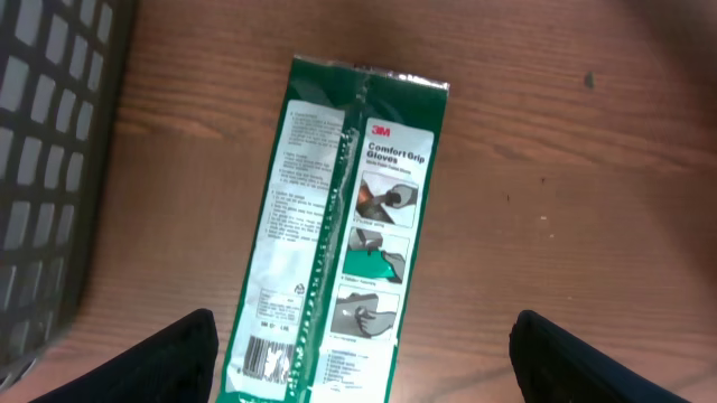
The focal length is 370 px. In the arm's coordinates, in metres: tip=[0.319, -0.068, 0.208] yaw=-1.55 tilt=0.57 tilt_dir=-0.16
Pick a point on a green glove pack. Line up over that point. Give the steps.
Green glove pack: at (312, 352)
Spot straight below the gripper: (330, 267)
Offset right in the picture ~ -0.014 m
Offset up in the picture ~ -0.070 m
Picture right, in the arm's axes = (cos(yaw), sin(yaw)) = (cos(-1.55), sin(-1.55)) = (0.021, -1.000)
Picture up, in the arm's axes = (-sin(yaw), cos(yaw)) = (1.000, 0.021)
Move = offset right * picture right + offset up * picture up = -0.014 * (0.021, -1.000) + (-0.070) * (1.000, 0.021) = (-0.070, 0.013) m
Target = tip + move = (0.319, -0.068) + (-0.070, 0.013) = (0.249, -0.055) m
Distance to move = sqrt((-0.070)**2 + 0.013**2) = 0.071 m
Lined up before moving (within 0.02 m)? 0.071 >= 0.02, so no
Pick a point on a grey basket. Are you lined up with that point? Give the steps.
Grey basket: at (63, 35)
Spot straight below the gripper: (330, 267)
Offset right in the picture ~ -0.165 m
Offset up in the picture ~ 0.144 m
Picture right, in the arm's axes = (cos(yaw), sin(yaw)) = (cos(-1.55), sin(-1.55)) = (0.021, -1.000)
Picture up, in the arm's axes = (-sin(yaw), cos(yaw)) = (1.000, 0.021)
Move = offset right * picture right + offset up * picture up = -0.165 * (0.021, -1.000) + 0.144 * (1.000, 0.021) = (0.141, 0.168) m
Target = tip + move = (0.319, -0.068) + (0.141, 0.168) = (0.460, 0.100) m
Distance to move = sqrt(0.141**2 + 0.168**2) = 0.219 m
Lined up (within 0.02 m)? 0.219 >= 0.02, so no
